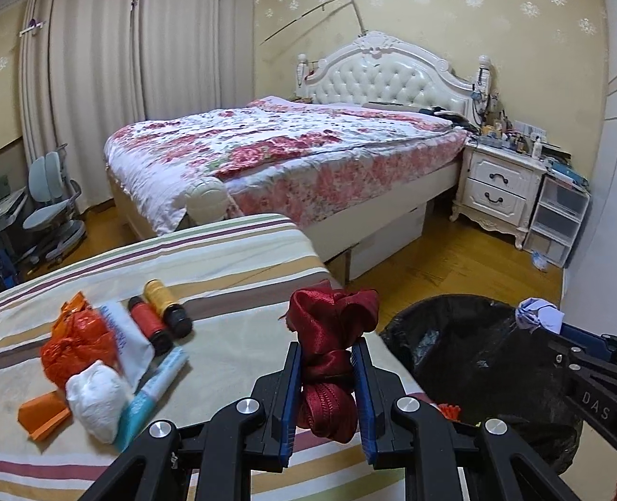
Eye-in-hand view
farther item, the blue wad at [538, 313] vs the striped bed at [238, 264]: striped bed
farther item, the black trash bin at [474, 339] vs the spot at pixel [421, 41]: spot at pixel [421, 41]
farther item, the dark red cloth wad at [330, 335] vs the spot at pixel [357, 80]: spot at pixel [357, 80]
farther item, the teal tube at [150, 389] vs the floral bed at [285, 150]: floral bed
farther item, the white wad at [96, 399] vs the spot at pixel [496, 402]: spot at pixel [496, 402]
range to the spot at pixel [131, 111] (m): 2.151
